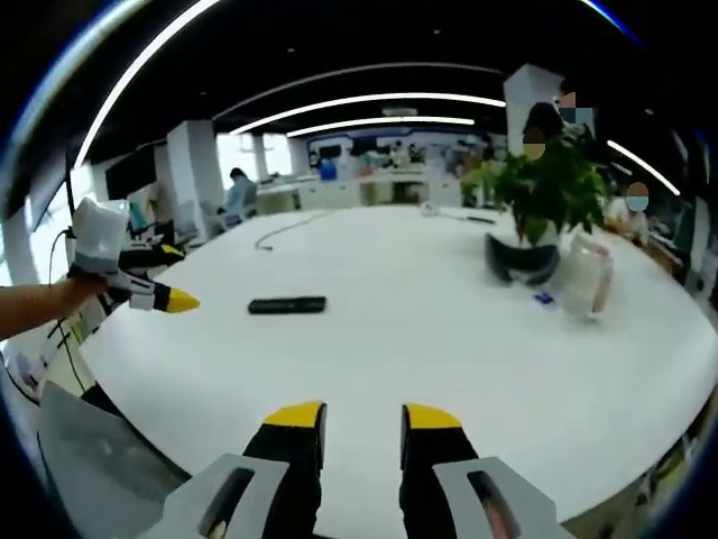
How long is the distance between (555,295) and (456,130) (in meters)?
5.674

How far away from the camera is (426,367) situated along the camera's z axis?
0.275 meters

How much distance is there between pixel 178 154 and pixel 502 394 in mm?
4807

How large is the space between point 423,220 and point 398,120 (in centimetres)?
528.7

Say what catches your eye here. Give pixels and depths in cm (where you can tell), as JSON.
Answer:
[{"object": "potted plant", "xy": [528, 215], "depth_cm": 38.6}, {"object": "table", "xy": [449, 336], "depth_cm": 31.8}, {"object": "remote", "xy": [287, 304], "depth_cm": 40.4}, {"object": "clear jar", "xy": [589, 286]}]

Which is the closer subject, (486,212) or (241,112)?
(486,212)

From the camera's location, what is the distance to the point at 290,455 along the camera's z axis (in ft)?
0.205

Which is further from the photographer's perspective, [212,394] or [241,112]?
[241,112]

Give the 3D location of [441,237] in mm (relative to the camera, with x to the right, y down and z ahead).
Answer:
(238, -155, 665)

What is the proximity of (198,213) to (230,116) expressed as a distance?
2315 millimetres

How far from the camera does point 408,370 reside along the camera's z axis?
0.905ft

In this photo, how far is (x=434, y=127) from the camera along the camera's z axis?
439.7cm

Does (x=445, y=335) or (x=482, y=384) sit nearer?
(x=482, y=384)

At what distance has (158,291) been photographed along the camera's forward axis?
7.96 inches

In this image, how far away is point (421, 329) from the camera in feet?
1.107

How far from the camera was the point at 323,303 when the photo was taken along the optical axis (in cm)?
39.7

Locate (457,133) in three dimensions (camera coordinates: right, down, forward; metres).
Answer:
(2.222, -3.634, 4.296)

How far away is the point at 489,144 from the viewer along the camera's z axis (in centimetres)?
397.6
